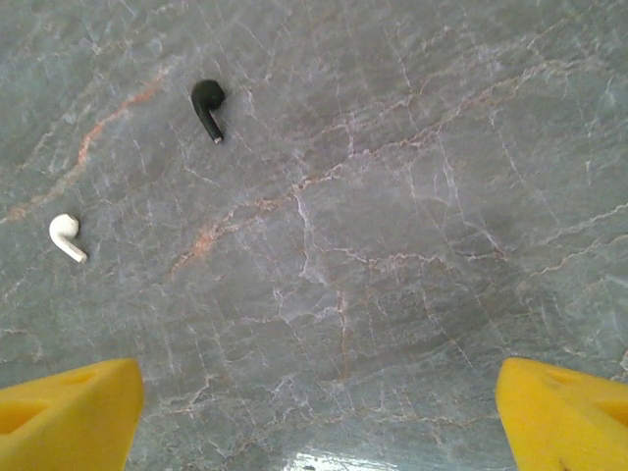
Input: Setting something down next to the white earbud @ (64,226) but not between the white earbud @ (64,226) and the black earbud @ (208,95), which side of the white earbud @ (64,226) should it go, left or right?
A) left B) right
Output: A
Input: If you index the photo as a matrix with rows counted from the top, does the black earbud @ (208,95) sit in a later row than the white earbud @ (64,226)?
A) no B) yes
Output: A
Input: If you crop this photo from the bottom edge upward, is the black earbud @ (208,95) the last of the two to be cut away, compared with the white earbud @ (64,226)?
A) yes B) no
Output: A
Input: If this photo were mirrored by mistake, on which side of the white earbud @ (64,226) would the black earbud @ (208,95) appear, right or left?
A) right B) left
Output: B
